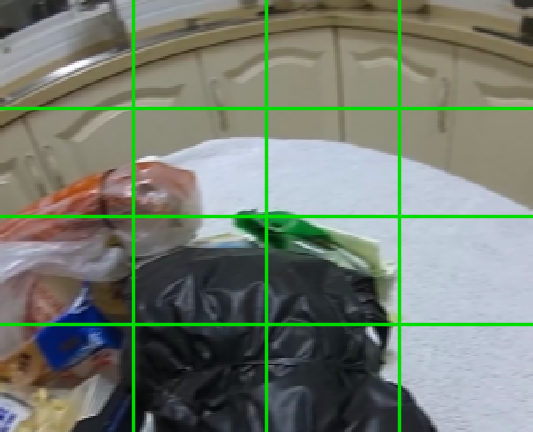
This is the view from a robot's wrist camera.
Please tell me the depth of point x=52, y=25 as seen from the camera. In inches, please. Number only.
40.5

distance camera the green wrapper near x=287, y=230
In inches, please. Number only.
6.4

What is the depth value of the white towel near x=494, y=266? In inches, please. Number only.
7.5

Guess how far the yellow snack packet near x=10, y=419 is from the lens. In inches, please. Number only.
4.2

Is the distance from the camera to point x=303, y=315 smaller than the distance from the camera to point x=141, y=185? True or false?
True

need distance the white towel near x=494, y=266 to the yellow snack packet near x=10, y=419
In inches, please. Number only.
10.5

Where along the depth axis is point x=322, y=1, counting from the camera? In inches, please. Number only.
54.3

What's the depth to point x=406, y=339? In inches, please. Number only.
6.3

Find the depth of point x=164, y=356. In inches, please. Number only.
3.3

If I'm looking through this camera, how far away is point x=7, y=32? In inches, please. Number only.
37.6

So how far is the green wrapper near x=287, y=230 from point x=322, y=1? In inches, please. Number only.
61.8

